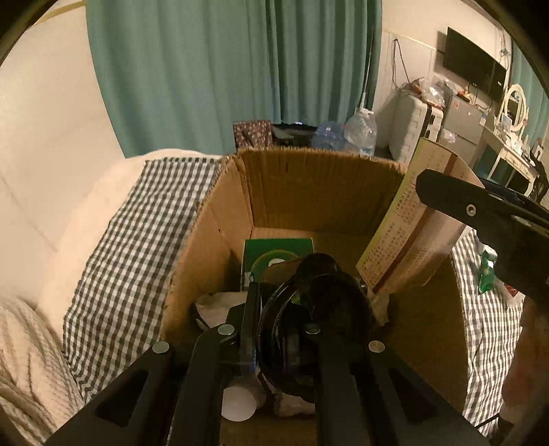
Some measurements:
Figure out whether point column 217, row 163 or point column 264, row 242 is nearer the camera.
point column 264, row 242
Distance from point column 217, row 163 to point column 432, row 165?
around 15.3 inches
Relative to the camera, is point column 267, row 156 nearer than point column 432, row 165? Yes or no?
no
